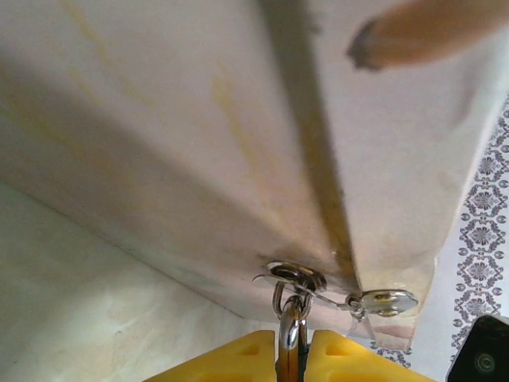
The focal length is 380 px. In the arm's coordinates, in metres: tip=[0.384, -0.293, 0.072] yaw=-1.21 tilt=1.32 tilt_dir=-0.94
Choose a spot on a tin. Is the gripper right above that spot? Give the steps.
Tin: pixel (178, 124)
Going straight down, the gripper lands at: (107, 323)
Gap right in the picture ≈ -0.031 m (measured in the arm's xy plane; from this camera angle, the point appears right of the landing spot)
Gap up in the picture ≈ 0.053 m
Picture right, in the arm's axes = (cos(yaw), sin(yaw)) = (cos(-1.21), sin(-1.21)) = (0.353, -0.936)
Picture up, in the arm's axes = (-sin(yaw), cos(yaw)) = (0.936, 0.353)
Move = gap right × picture right + gap up × picture up = -0.031 × (0.353, -0.936) + 0.053 × (0.936, 0.353) = (0.039, 0.048) m
New position = tip + move = (0.384, -0.293) + (0.039, 0.048) = (0.423, -0.245) m
Distance to move = √(0.039² + 0.048²) = 0.062 m
Lined up (within 0.02 m)? 0.062 ≥ 0.02, so no
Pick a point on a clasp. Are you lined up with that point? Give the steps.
Clasp: pixel (295, 273)
Going straight down, the gripper lands at: (107, 323)
Gap right in the picture ≈ 0.006 m
Gap up in the picture ≈ 0.018 m
Picture right, in the arm's axes = (cos(yaw), sin(yaw)) = (cos(-1.21), sin(-1.21)) = (0.353, -0.936)
Picture up, in the arm's axes = (-sin(yaw), cos(yaw)) = (0.936, 0.353)
Move = gap right × picture right + gap up × picture up = 0.006 × (0.353, -0.936) + 0.018 × (0.936, 0.353) = (0.019, 0.001) m
New position = tip + move = (0.384, -0.293) + (0.019, 0.001) = (0.403, -0.292) m
Distance to move = √(0.019² + 0.001²) = 0.019 m
Lined up (within 0.02 m)? 0.019 < 0.02, so yes
